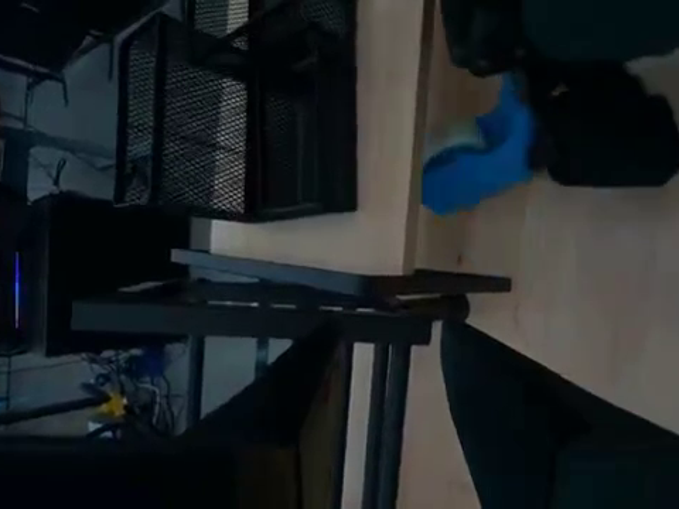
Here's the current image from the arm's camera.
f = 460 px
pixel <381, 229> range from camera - 265mm
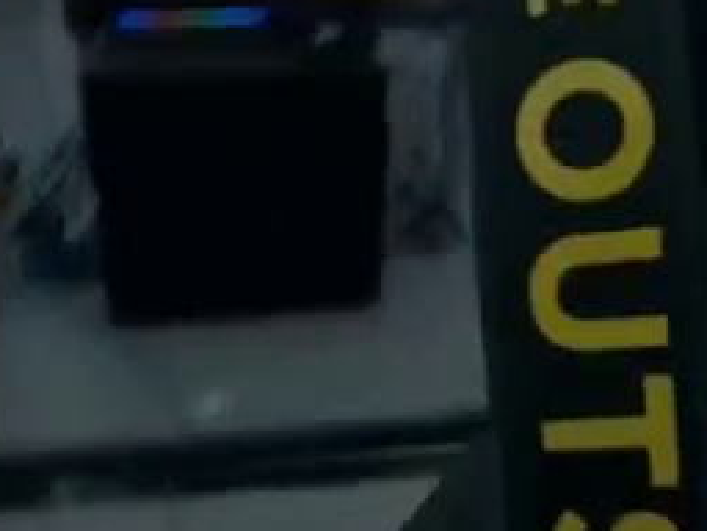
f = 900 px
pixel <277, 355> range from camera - 2040mm
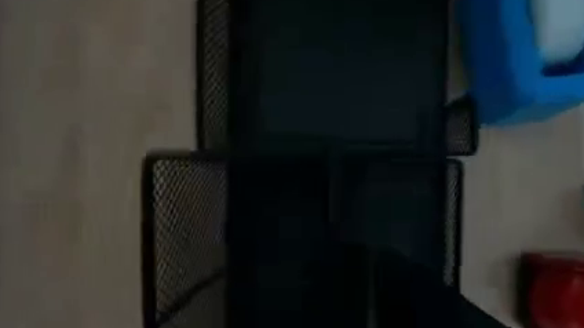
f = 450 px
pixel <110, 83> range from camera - 244mm
